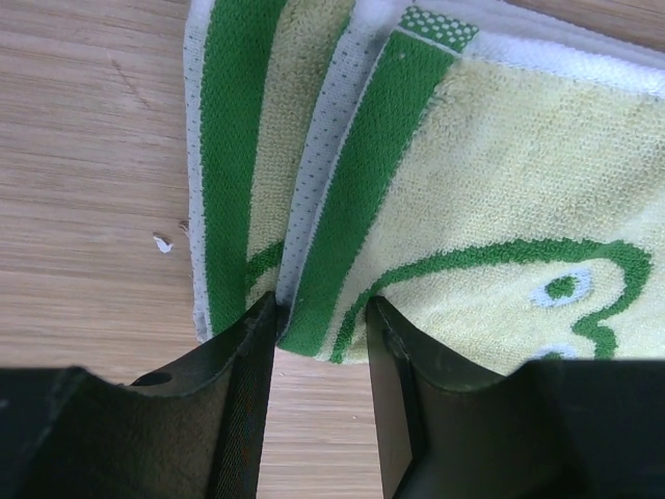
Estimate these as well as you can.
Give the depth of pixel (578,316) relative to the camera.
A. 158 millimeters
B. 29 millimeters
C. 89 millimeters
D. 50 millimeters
A.
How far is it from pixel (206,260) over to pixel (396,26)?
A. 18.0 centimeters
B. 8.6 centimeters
B.
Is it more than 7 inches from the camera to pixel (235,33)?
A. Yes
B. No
B.
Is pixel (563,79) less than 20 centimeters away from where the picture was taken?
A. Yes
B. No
A.
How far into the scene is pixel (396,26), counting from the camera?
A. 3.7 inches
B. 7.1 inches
A.
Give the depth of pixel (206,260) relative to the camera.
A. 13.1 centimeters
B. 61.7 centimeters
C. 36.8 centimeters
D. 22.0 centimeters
A.
